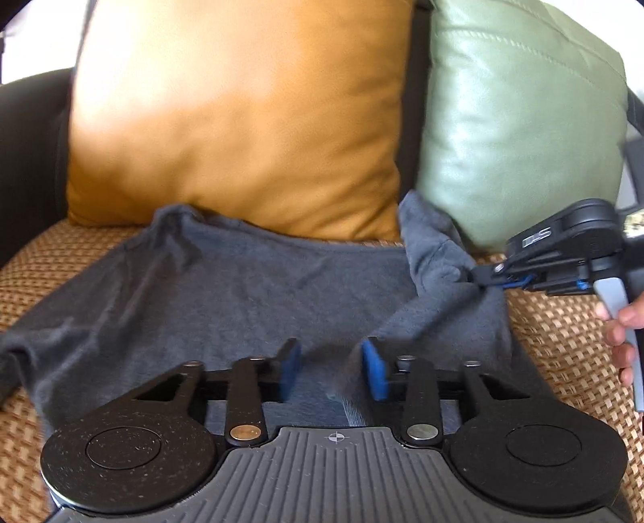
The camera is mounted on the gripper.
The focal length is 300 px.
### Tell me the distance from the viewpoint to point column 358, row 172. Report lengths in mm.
About 267 mm

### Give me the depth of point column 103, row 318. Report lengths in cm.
About 15.7 cm

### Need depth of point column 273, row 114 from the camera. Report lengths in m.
About 0.228 m

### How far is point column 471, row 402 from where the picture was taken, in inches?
About 2.9 in

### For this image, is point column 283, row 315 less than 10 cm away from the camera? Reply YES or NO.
NO

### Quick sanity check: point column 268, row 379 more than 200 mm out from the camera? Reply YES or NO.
NO

